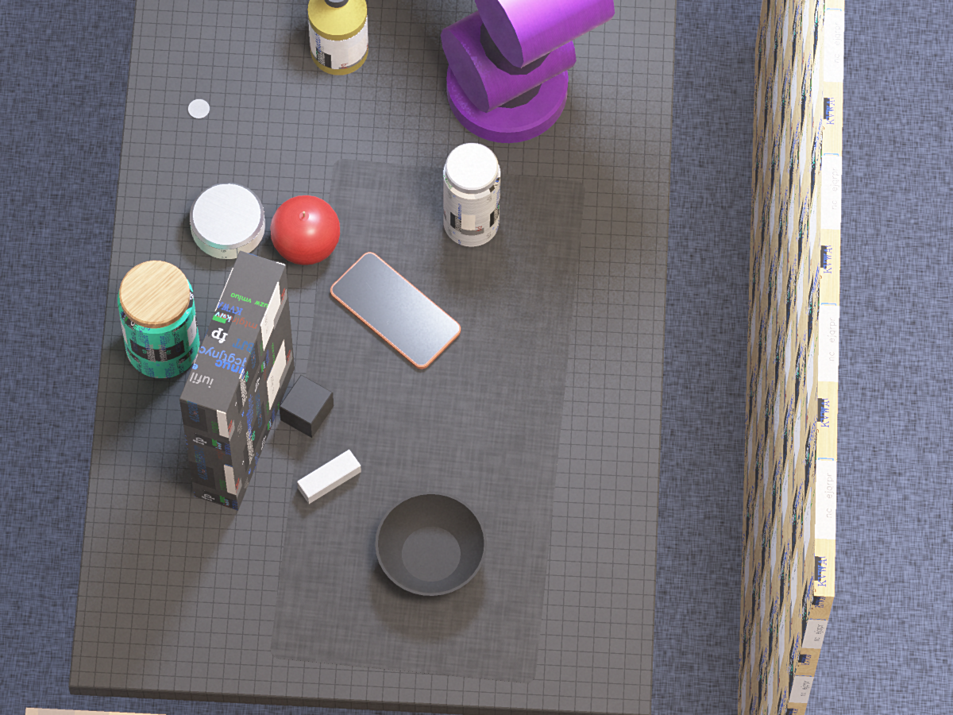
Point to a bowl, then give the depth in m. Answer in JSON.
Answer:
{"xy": [430, 543], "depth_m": 4.468}

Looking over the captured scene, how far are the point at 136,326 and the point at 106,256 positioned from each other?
1.121 metres

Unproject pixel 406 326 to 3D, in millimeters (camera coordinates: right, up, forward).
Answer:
(-80, 36, 4571)

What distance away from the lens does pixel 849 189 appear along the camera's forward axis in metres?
5.590

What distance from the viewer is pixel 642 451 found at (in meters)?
4.519

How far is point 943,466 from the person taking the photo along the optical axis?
5.423 m

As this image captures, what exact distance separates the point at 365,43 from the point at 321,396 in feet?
1.479

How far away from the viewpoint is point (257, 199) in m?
4.606

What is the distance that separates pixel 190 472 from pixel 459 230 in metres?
0.413

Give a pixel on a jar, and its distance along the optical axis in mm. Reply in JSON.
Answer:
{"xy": [471, 195], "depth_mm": 4499}

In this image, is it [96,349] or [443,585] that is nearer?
[443,585]

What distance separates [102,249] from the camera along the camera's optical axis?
5.545 m

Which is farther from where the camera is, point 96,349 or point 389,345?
point 96,349

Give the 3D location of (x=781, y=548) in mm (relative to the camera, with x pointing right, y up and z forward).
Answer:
(345, -216, 4553)

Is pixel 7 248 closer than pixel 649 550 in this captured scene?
No

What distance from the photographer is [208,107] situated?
4.689 meters

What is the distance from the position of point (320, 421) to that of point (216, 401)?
11.70 inches

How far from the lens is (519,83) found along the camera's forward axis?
4574 mm

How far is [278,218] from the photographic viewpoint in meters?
4.565
